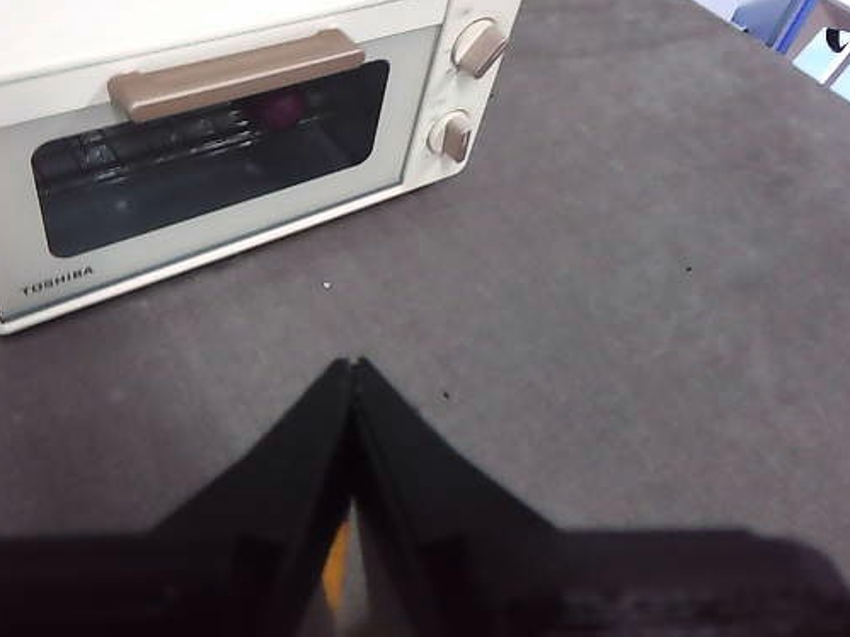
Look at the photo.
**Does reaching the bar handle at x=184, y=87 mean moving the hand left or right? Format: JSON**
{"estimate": "left"}

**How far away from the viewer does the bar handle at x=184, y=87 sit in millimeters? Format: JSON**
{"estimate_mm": 378}

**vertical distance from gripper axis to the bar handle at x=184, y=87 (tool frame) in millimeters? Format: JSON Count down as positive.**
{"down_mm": -3}

